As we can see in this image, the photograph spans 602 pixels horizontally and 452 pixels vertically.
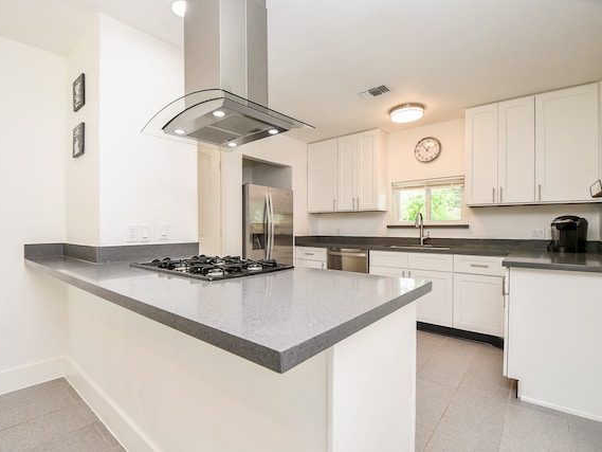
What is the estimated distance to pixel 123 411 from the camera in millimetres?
1556

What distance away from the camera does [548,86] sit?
2.83 meters

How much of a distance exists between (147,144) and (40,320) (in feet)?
5.06

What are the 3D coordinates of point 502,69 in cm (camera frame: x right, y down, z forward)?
(163, -127, 254)

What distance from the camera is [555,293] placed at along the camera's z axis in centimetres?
197

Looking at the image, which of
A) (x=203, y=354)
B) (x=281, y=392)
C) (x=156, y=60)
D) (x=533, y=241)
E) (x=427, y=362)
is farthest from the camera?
(x=533, y=241)

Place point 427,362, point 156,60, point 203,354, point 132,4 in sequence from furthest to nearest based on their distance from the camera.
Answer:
point 427,362, point 156,60, point 132,4, point 203,354

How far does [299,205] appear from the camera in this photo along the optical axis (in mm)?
4499

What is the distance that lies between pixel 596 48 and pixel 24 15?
150 inches

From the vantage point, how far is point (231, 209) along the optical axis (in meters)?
3.43

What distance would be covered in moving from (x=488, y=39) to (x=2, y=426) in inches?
152

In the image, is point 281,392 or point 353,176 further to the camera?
point 353,176

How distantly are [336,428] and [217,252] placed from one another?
275cm

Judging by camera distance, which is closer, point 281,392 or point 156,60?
point 281,392

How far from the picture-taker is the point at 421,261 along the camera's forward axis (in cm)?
334

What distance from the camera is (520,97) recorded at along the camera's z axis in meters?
3.06

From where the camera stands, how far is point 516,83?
9.11ft

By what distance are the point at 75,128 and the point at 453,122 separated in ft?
12.5

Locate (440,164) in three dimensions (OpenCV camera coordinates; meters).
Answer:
(1.71, -0.75, 3.82)

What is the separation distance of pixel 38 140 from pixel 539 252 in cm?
410

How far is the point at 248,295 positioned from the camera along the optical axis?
3.28ft

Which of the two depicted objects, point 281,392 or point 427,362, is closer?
point 281,392

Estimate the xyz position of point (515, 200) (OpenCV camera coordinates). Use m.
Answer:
(2.10, -0.25, 3.07)
